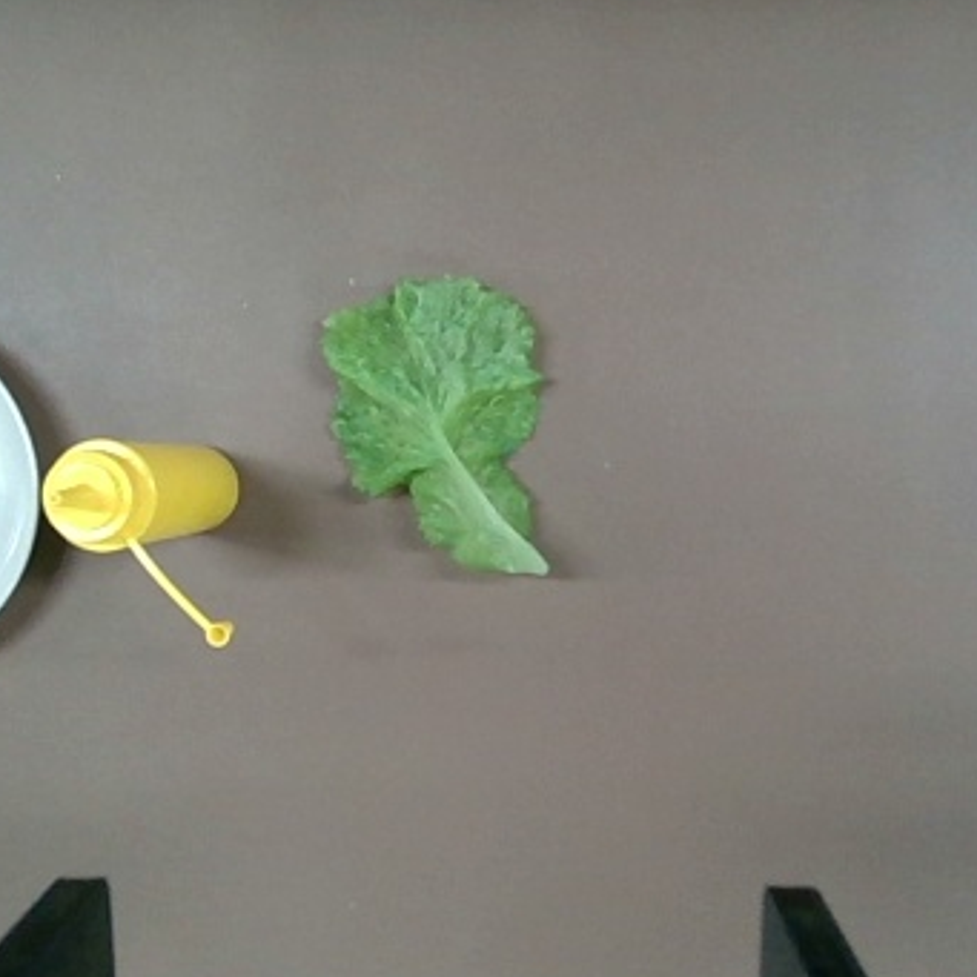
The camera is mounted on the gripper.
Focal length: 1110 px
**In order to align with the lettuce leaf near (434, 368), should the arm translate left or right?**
Left.

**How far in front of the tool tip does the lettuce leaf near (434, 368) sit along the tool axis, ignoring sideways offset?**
About 43.1cm.

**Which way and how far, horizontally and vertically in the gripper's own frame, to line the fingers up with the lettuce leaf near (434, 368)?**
3.0cm left; 8.4cm up.

